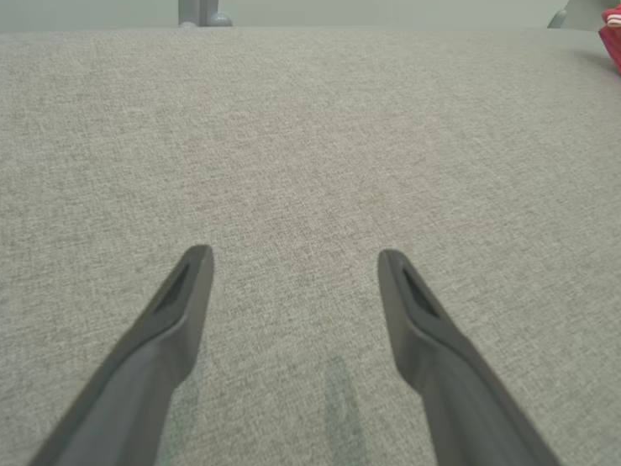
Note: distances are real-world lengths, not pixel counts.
A straight line from the spot at (149, 383) to the spot at (113, 1) would be 557mm long.
In terms of distance to the camera, between the spot at (495, 187) and the spot at (163, 322) the larger belongs to the spot at (495, 187).
Between the spot at (163, 322) and the spot at (471, 253), the distance is 143mm.
